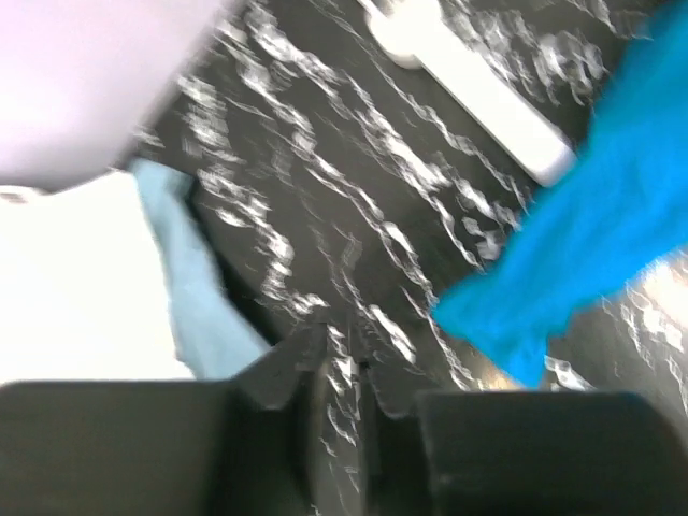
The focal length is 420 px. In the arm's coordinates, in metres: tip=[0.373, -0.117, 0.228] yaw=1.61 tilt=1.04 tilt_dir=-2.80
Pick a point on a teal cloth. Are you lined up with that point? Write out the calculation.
Teal cloth: pixel (615, 214)
Spot straight below the gripper: (455, 310)
Gap right in the picture ≈ 0.107 m
Gap up in the picture ≈ 0.065 m
Picture right, in the arm's axes = (cos(yaw), sin(yaw)) = (cos(1.61), sin(1.61)) = (-0.039, 0.999)
Picture up, in the arm's axes = (-sin(yaw), cos(yaw)) = (-0.999, -0.039)
Move = gap right × picture right + gap up × picture up = 0.107 × (-0.039, 0.999) + 0.065 × (-0.999, -0.039) = (-0.069, 0.104) m
New position = tip + move = (0.373, -0.117) + (-0.069, 0.104) = (0.304, -0.013) m
Distance to move = √((-0.069)² + 0.104²) = 0.125 m
Lined up (within 0.02 m)? 0.125 ≥ 0.02, so no
